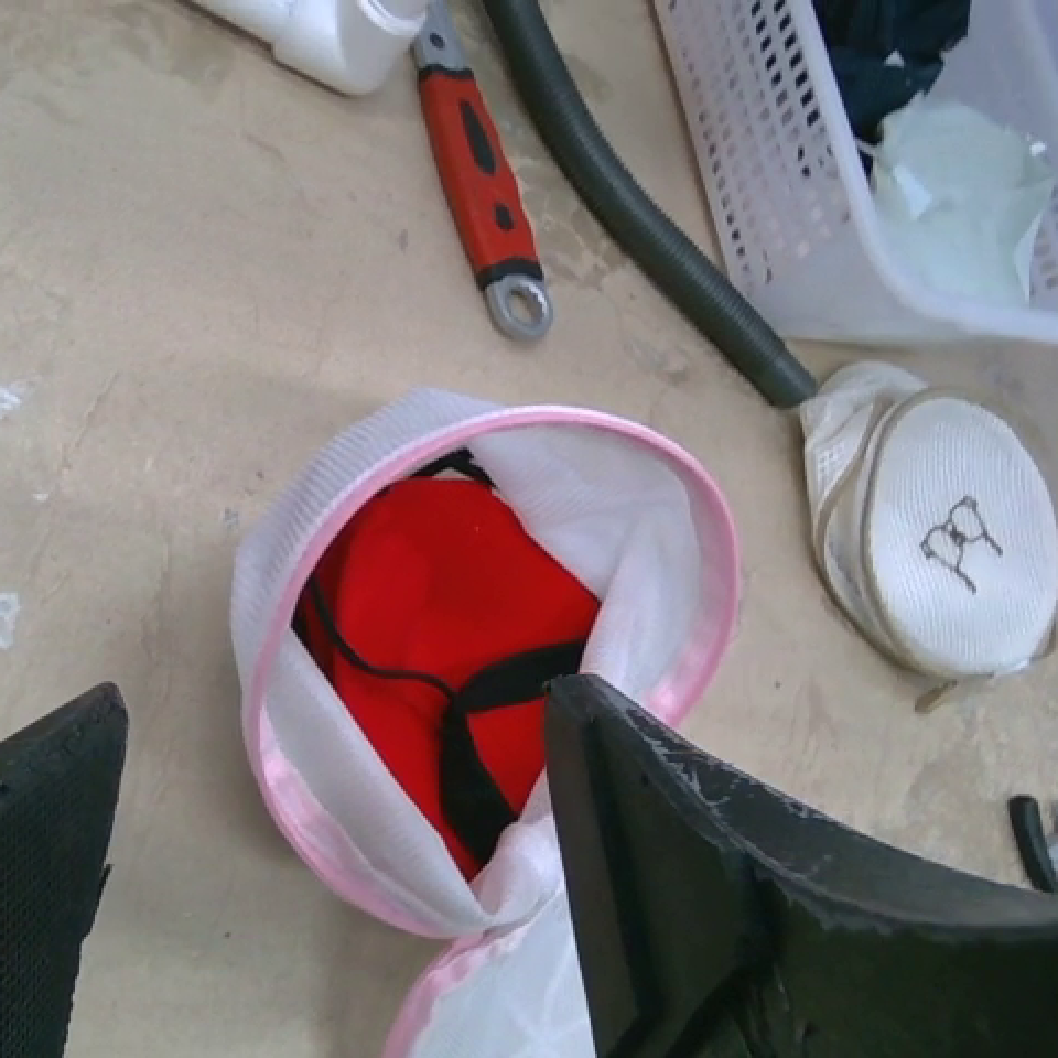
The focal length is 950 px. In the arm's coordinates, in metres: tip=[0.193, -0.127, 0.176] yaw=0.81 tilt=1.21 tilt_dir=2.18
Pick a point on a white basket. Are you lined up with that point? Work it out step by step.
White basket: at (836, 292)
Going straight down, the gripper lands at: (97, 776)
Error right in the image ~ 0.304 m
Error up in the image ~ 0.234 m
Image right, in the arm's axes = (cos(yaw), sin(yaw)) = (cos(0.81), sin(0.81)) = (0.689, 0.724)
Image up, in the arm's axes = (-sin(yaw), cos(yaw)) = (-0.724, 0.689)
Move = error right * image right + error up * image up = 0.304 * (0.689, 0.724) + 0.234 * (-0.724, 0.689) = (0.040, 0.381) m
Target = tip + move = (0.193, -0.127) + (0.040, 0.381) = (0.233, 0.254) m
Length of the move = sqrt(0.040**2 + 0.381**2) = 0.383 m
Lined up (within 0.02 m)? 0.383 >= 0.02, so no
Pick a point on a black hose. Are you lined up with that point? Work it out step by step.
Black hose: at (629, 214)
Going straight down, the gripper lands at: (97, 776)
Error right in the image ~ 0.223 m
Error up in the image ~ 0.280 m
Image right, in the arm's axes = (cos(yaw), sin(yaw)) = (cos(0.81), sin(0.81)) = (0.689, 0.724)
Image up, in the arm's axes = (-sin(yaw), cos(yaw)) = (-0.724, 0.689)
Move = error right * image right + error up * image up = 0.223 * (0.689, 0.724) + 0.280 * (-0.724, 0.689) = (-0.049, 0.354) m
Target = tip + move = (0.193, -0.127) + (-0.049, 0.354) = (0.144, 0.227) m
Length of the move = sqrt((-0.049)**2 + 0.354**2) = 0.357 m
Lined up (within 0.02 m)? 0.357 >= 0.02, so no
